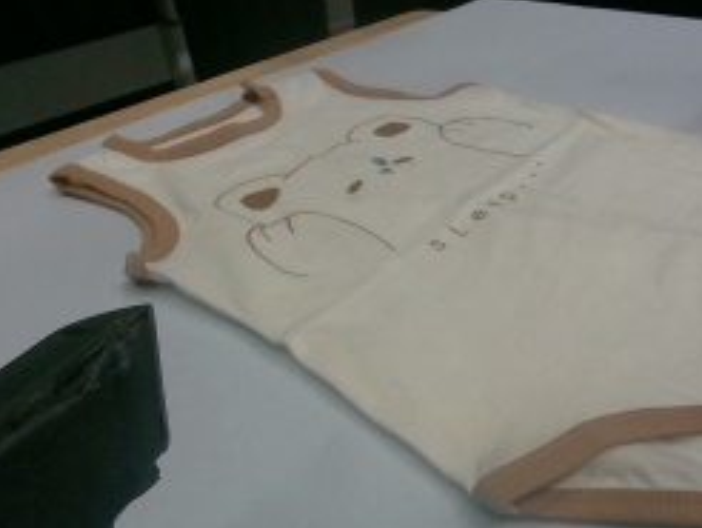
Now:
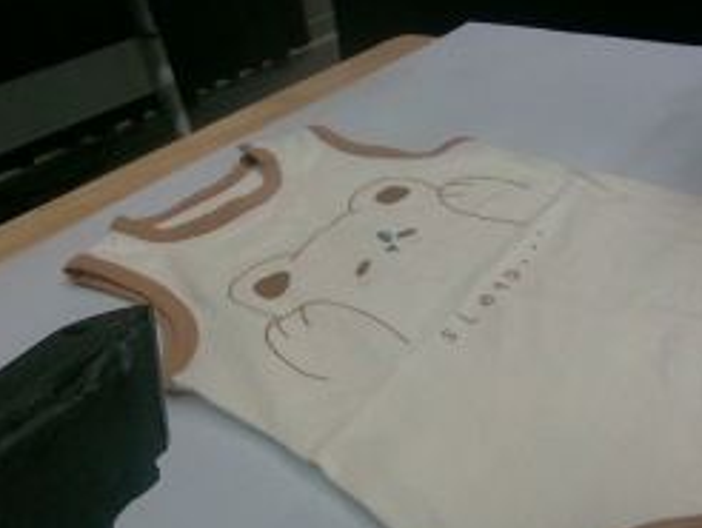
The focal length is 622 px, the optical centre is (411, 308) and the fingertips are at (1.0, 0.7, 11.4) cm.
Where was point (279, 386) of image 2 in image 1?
[256, 280]
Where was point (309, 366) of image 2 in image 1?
[289, 265]
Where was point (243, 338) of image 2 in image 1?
[225, 239]
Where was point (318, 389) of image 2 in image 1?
[296, 284]
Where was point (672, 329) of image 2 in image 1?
[671, 245]
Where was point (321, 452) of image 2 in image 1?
[291, 335]
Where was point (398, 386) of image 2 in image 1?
[379, 285]
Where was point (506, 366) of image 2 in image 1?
[494, 271]
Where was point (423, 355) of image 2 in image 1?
[408, 259]
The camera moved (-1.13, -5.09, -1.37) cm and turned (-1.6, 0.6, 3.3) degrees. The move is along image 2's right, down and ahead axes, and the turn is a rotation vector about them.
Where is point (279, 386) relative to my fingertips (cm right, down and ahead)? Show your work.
Match in image 1: (256, 280)
Lens distortion: small
Corrected for the turn = (256, 280) rotated by (1.6, -0.6, -3.3) degrees = (247, 272)
Disparity in y = 272 - 386 = -114 px
Pixels from centre = 272 - 308 = -36 px
Depth = (focal length * move down - pixels from centre * move ahead) / disparity = (622 * (-5.09) - (-36) * (-1.37)) / (-114) = (-3165.98 - 49.32) / (-114) = -3215.3 / (-114) = 28.2 cm
Right of the camera = (x - centre x) * depth / focal length = (279 - 411) * 28.2 / 622 = -6.0 cm
Down from the camera = (y - centre y) * depth / focal length = (386 - 308) * 28.2 / 622 = 3.5 cm
From the fingertips = (right, down, depth) - fingertips = (-6.0, 3.5, 28.2) - (1.0, 0.7, 11.4) = (-7.0, 2.8, 16.8) cm
Between the fingers? no
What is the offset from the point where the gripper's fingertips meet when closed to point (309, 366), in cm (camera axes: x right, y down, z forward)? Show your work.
Match in image 1: (289, 265)
Lens distortion: small
Corrected for the turn = (289, 265) rotated by (1.6, -0.6, -3.3) degrees = (279, 255)
Disparity in y = 255 - 366 = -111 px
Pixels from centre = 255 - 308 = -53 px
Depth = (focal length * move down - pixels from centre * move ahead) / disparity = (622 * (-5.09) - (-53) * (-1.37)) / (-111) = (-3165.98 - 72.61) / (-111) = -3238.59 / (-111) = 29.2 cm
Right of the camera = (x - centre x) * depth / focal length = (309 - 411) * 29.2 / 622 = -4.8 cm
Down from the camera = (y - centre y) * depth / focal length = (366 - 308) * 29.2 / 622 = 2.7 cm
From the fingertips = (right, down, depth) - fingertips = (-4.8, 2.7, 29.2) - (1.0, 0.7, 11.4) = (-5.8, 2.0, 17.8) cm
Between the fingers? no
